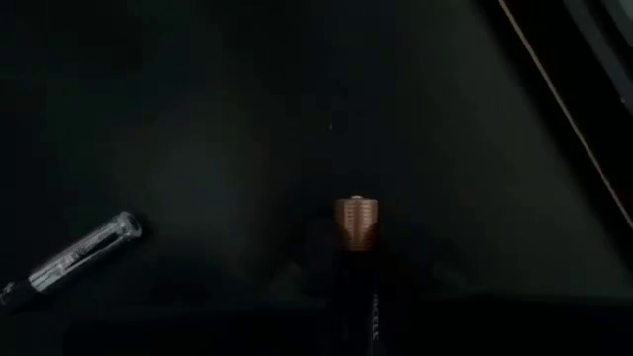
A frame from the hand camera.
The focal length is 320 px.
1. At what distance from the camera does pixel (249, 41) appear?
~11.3 cm
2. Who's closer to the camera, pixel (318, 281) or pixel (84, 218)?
pixel (318, 281)
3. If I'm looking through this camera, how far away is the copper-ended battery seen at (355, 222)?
~9.9 cm
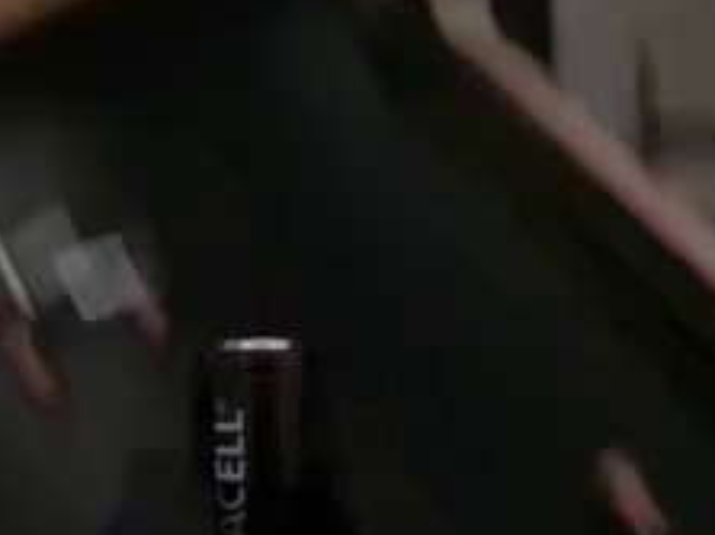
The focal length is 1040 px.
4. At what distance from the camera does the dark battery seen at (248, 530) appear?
~8.8 cm
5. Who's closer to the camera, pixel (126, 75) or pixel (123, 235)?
pixel (123, 235)
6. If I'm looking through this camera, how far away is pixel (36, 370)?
~43.2 cm
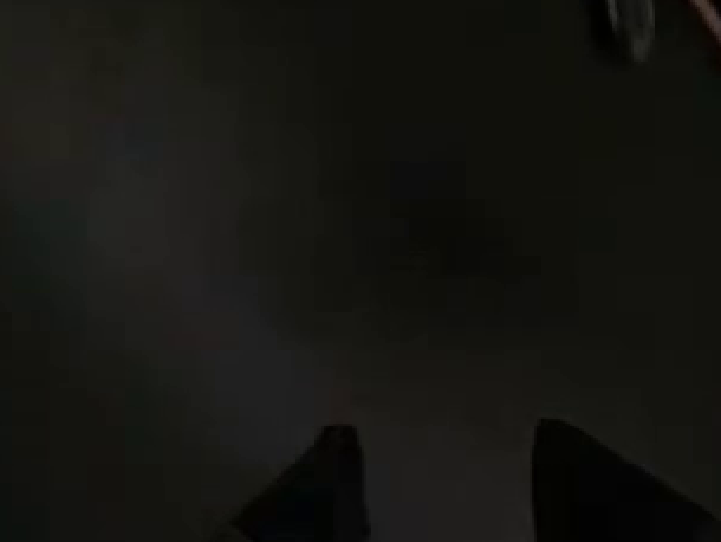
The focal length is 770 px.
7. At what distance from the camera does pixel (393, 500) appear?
~24.9 cm
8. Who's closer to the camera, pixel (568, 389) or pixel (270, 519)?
pixel (270, 519)
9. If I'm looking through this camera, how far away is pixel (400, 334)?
~24.4 cm
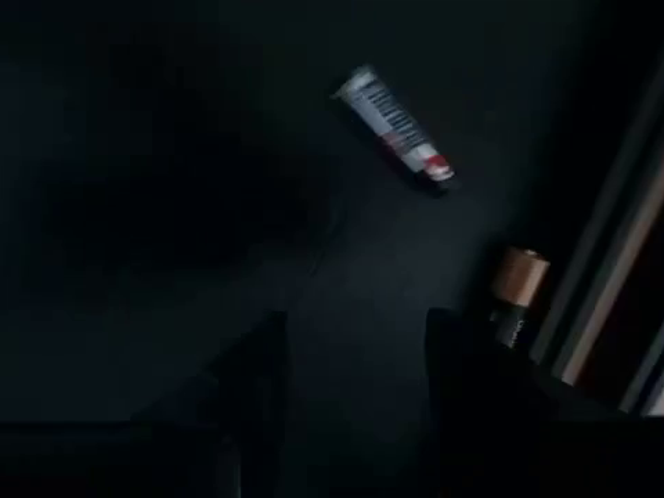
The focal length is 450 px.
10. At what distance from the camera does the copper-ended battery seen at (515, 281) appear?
~14.5 cm
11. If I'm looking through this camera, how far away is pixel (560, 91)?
~14.3 cm
